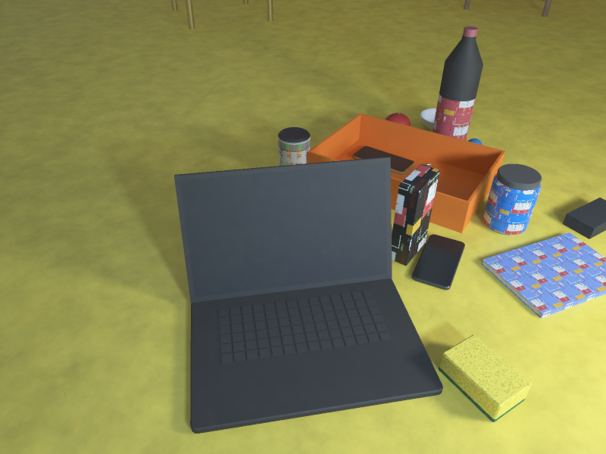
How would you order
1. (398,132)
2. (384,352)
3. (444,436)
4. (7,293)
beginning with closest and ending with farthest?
(444,436) < (384,352) < (7,293) < (398,132)

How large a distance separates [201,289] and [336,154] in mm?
578

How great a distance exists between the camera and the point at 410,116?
4.799ft

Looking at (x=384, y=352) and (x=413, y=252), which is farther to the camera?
(x=413, y=252)

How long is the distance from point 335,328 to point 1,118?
124.3cm

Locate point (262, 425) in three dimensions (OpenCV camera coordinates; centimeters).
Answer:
(-5.5, 26.8, 65.9)

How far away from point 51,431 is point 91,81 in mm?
1353

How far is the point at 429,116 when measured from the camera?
1.43 meters

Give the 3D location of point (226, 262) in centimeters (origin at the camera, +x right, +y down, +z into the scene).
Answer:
(-12.9, 5.9, 81.7)

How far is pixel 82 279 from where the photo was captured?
0.89 meters

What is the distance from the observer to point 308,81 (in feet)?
5.57

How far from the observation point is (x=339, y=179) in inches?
32.03

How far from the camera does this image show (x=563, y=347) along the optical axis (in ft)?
2.52

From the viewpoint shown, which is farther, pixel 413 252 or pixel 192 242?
pixel 413 252

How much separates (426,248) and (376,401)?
0.37 m

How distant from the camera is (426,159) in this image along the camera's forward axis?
124.8cm

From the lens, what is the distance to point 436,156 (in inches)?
48.48

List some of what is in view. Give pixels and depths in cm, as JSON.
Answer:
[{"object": "book", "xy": [551, 273], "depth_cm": 88.9}, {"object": "box", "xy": [413, 213], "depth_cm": 84.9}, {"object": "bottle", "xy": [459, 87], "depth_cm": 114.4}, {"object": "can", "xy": [293, 146], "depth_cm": 110.2}]
